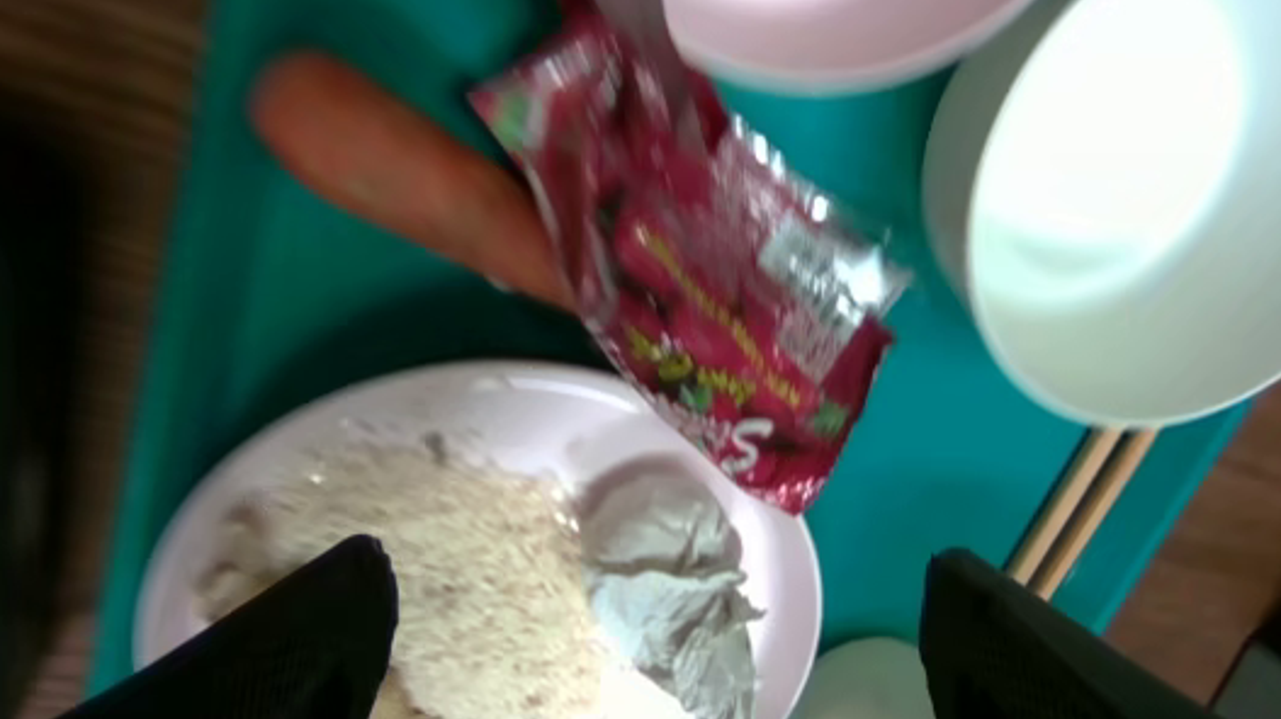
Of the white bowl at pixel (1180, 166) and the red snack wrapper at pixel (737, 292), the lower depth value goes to the red snack wrapper.
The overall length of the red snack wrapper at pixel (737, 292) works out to 11.5 centimetres.
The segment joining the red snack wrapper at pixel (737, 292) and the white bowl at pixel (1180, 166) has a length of 13.9 centimetres.
